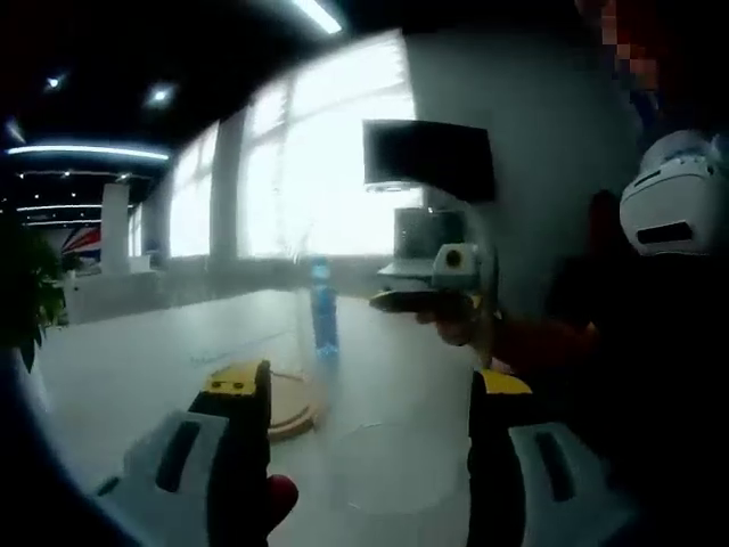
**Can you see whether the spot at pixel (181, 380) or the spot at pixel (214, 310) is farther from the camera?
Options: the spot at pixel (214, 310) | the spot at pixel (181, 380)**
the spot at pixel (214, 310)

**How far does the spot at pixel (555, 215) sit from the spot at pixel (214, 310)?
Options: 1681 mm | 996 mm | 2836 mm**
1681 mm

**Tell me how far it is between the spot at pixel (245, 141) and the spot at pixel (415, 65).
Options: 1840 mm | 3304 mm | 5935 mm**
1840 mm

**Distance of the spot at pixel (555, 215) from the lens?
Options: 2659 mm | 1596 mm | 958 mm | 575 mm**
958 mm

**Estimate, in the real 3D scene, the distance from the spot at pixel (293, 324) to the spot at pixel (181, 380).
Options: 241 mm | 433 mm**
433 mm

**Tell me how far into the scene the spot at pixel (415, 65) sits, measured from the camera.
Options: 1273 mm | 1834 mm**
1273 mm

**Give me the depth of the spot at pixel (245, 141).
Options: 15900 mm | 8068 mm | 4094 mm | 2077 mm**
2077 mm

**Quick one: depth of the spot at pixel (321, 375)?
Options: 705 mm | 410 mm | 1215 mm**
410 mm

